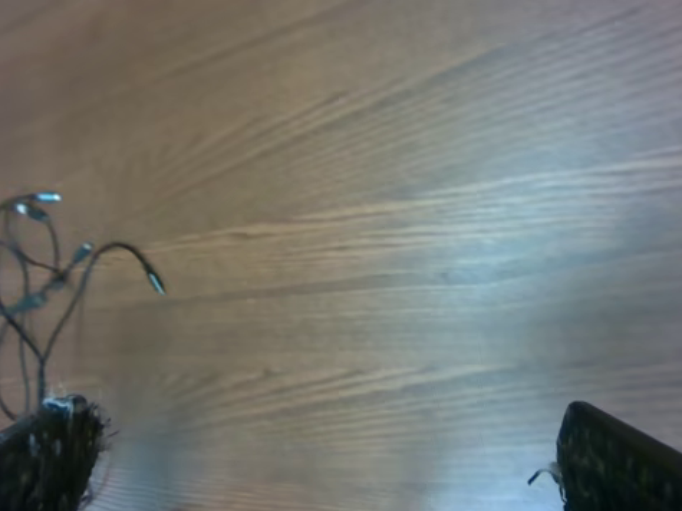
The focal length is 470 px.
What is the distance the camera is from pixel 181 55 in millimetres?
567

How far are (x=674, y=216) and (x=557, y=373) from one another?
0.16m

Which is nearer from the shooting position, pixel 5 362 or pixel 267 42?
pixel 267 42

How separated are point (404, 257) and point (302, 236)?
0.11 m

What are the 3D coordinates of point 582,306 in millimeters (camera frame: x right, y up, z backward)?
(202, -43, -390)

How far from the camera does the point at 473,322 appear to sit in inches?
16.76

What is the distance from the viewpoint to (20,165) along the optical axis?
69.2 cm

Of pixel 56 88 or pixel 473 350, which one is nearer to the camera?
pixel 473 350

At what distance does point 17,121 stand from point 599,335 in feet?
2.68

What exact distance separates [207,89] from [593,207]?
1.421 feet

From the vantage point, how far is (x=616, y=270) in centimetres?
38.0

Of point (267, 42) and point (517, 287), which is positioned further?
point (267, 42)

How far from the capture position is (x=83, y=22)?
2.097 feet

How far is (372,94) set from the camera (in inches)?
18.37

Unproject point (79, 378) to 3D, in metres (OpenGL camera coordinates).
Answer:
(-0.361, -0.169, -0.635)

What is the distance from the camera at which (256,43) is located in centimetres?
52.4

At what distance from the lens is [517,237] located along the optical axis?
411mm
